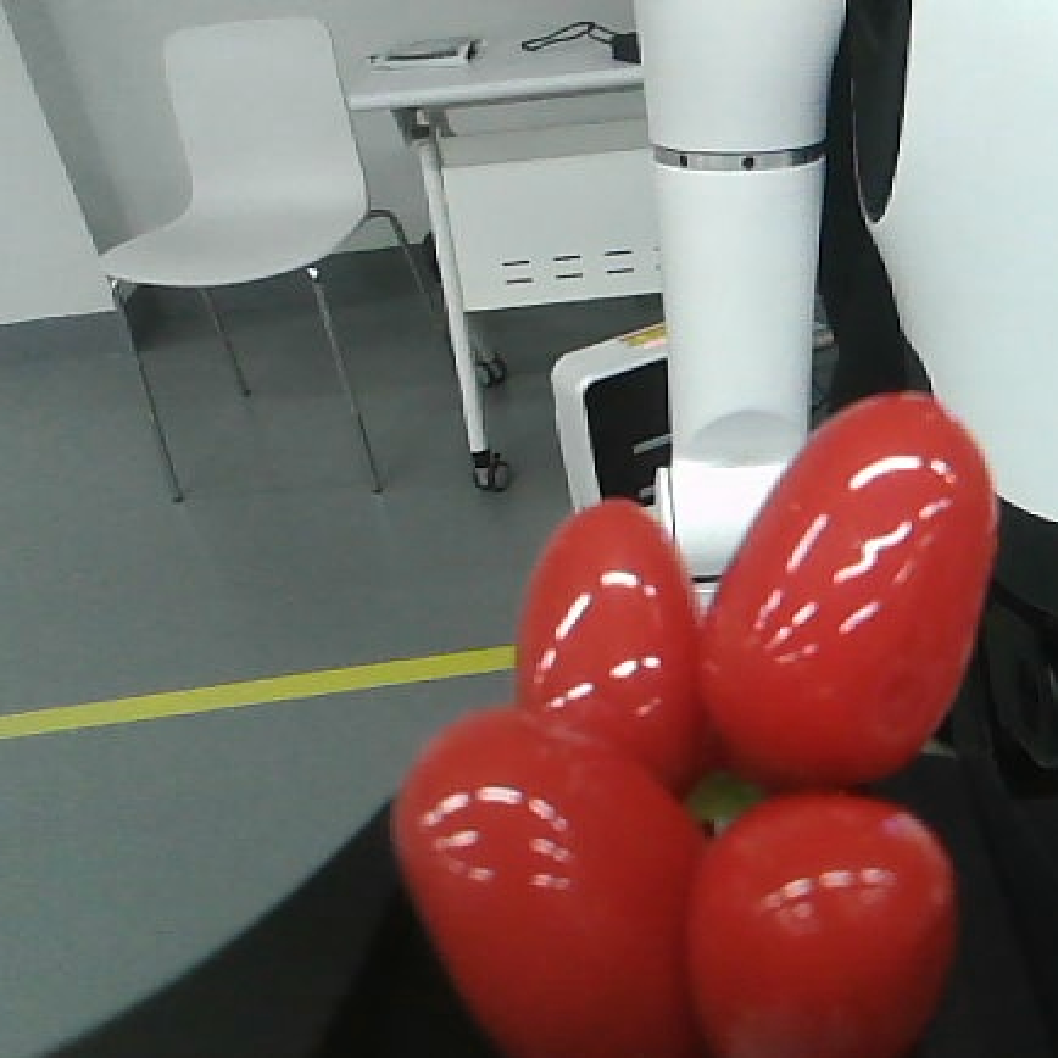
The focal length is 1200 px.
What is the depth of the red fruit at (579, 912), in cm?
7.8
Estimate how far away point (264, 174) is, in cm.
265.0
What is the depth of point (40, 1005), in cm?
152.1
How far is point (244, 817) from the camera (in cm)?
176.8
